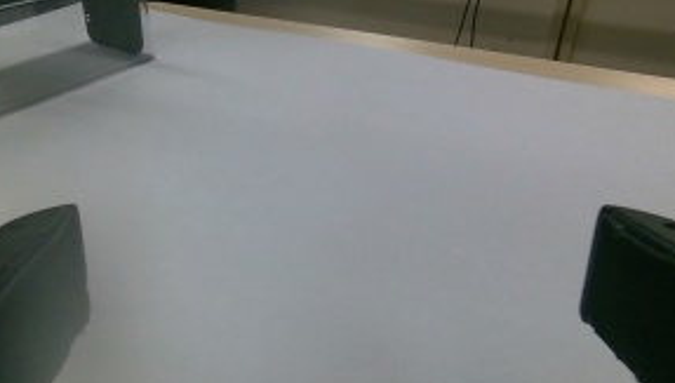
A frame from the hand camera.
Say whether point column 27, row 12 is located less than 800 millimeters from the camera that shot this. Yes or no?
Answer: yes
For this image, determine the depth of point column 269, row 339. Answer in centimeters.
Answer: 19.3 centimeters
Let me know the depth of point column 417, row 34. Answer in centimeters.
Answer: 159.5 centimeters
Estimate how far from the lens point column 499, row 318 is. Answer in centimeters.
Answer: 20.6 centimeters
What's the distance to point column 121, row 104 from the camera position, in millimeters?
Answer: 368 millimeters
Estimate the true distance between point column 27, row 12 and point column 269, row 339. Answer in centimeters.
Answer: 30.4 centimeters
